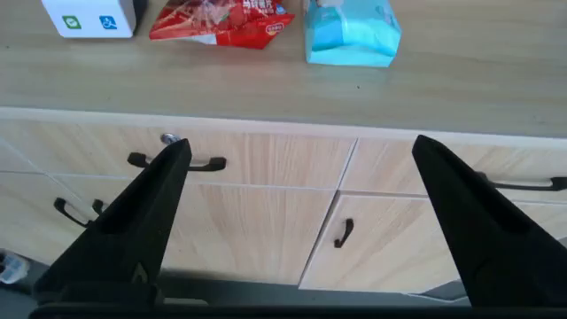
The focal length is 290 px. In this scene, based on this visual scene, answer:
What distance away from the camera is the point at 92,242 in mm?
69

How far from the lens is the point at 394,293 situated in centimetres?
106.0

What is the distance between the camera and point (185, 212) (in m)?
0.512

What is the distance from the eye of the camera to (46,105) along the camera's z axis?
29.0 centimetres

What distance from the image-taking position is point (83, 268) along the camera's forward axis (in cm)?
6.2

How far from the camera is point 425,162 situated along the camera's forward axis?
0.379 ft

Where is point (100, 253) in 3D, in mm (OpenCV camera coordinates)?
(-42, 22, 66)

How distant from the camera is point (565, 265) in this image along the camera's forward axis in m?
0.069

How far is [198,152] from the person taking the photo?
0.342m

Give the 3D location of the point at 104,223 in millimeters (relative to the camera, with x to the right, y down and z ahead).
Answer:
(-46, 16, 75)

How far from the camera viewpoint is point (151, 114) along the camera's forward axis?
0.294 meters
